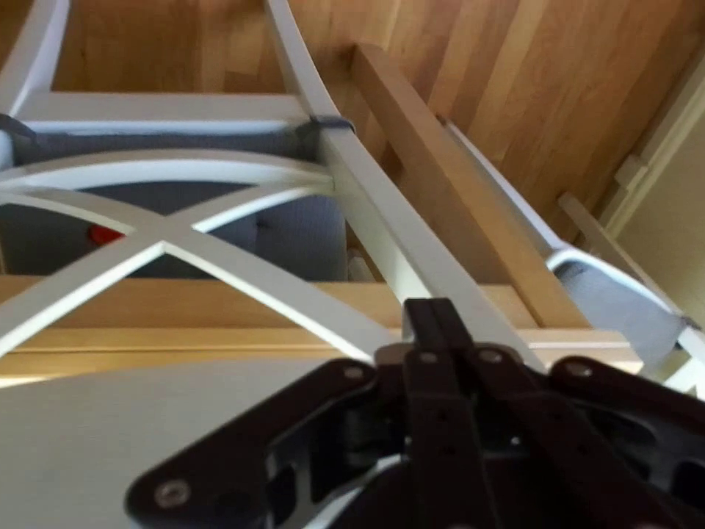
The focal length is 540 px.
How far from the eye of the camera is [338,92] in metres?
1.044

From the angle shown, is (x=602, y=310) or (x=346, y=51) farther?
(x=346, y=51)

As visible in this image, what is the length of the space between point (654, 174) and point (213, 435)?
1.410m

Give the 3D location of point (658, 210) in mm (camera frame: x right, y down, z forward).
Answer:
(702, -124, 1265)

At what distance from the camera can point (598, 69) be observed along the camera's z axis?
45.53 inches

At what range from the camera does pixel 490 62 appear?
1083mm

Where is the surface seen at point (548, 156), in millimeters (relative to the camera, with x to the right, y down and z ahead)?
(459, -252, 1280)

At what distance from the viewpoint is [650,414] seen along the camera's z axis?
107mm

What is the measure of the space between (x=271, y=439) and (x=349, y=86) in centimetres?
101.6

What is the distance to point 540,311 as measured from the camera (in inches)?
19.21

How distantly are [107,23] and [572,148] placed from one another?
1.009m

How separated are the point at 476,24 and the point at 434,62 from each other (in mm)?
100

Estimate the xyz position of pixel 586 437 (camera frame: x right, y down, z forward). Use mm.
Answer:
(39, 29, 92)

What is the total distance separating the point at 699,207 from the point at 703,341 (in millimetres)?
345

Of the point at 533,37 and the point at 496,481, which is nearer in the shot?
the point at 496,481

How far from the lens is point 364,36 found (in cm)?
98.5

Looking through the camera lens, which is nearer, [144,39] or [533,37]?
[144,39]

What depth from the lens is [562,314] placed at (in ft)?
1.617

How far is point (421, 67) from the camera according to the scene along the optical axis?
3.453 ft

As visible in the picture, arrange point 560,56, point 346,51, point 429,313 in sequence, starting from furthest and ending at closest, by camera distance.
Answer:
point 560,56 → point 346,51 → point 429,313

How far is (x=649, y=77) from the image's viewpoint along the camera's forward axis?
47.35 inches

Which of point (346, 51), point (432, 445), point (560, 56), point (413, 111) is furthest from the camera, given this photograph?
point (560, 56)

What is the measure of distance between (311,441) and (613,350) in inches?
16.64
